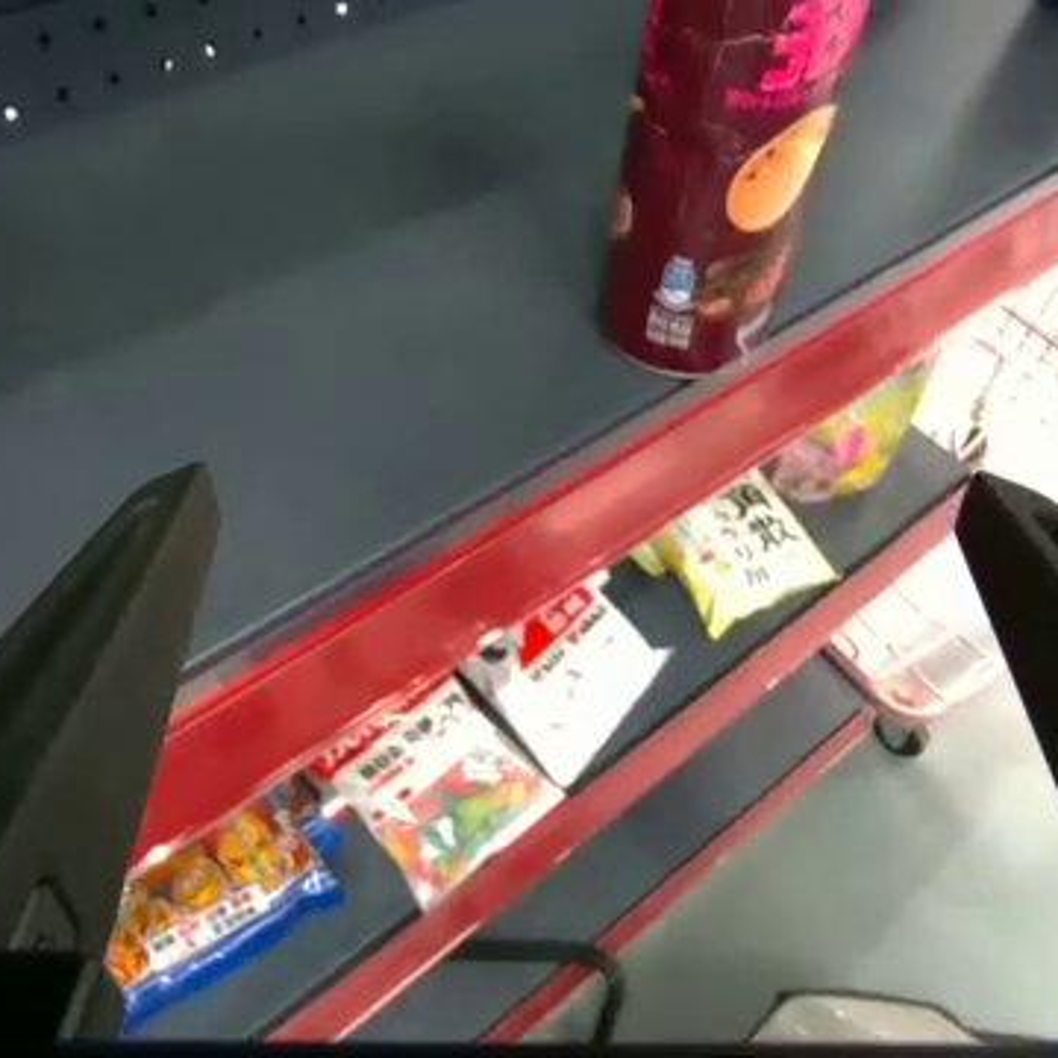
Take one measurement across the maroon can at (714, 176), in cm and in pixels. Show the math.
Real size ≈ 6.2 cm
Opposite edges: (621, 160), (803, 193)
Size in the image = sqrt((803 - 621)^2 + (193 - 160)^2) = 185 px
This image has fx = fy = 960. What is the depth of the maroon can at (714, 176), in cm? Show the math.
Distance = focal length * real size / size in the image = 960 * 6.2 / 185 = 32.2 cm
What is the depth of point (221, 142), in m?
0.44
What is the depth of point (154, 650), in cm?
10.2
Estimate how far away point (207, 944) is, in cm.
59.5
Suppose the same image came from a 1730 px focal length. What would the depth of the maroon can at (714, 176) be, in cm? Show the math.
Distance = focal length * real size / size in the image = 1730 * 6.2 / 185 = 58.0 cm
